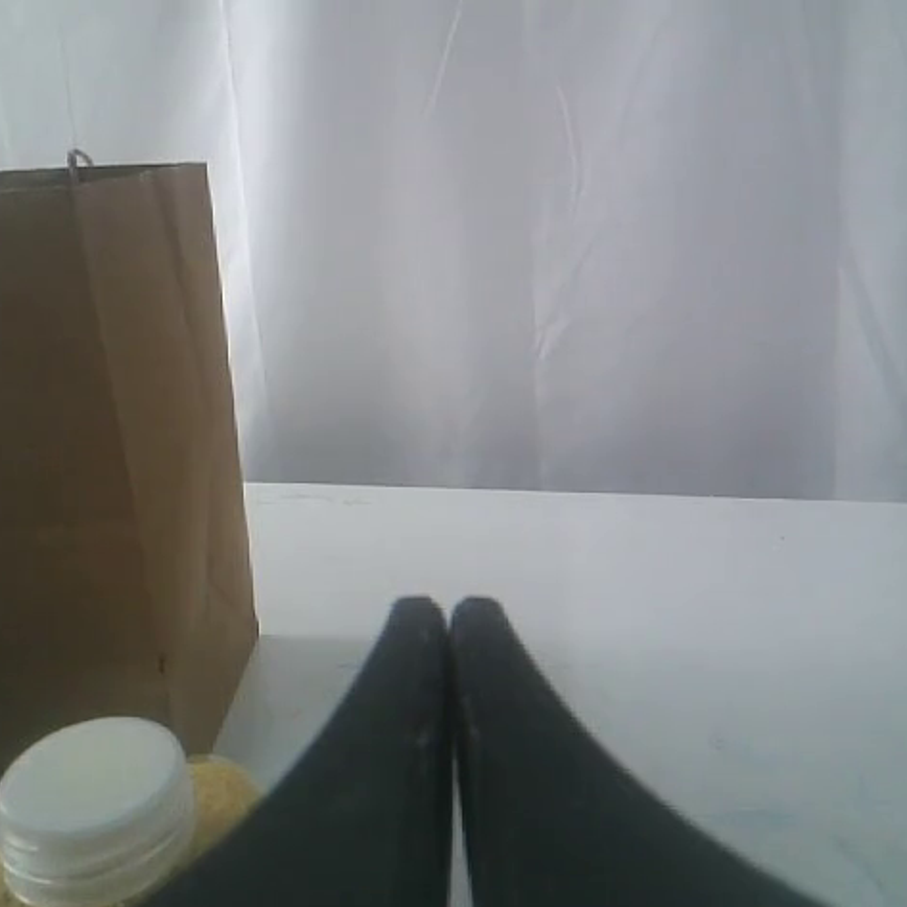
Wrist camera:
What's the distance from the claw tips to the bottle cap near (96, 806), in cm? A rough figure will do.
Approx. 12 cm
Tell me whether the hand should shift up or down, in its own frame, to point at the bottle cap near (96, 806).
Down
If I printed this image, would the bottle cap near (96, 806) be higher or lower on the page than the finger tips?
Lower
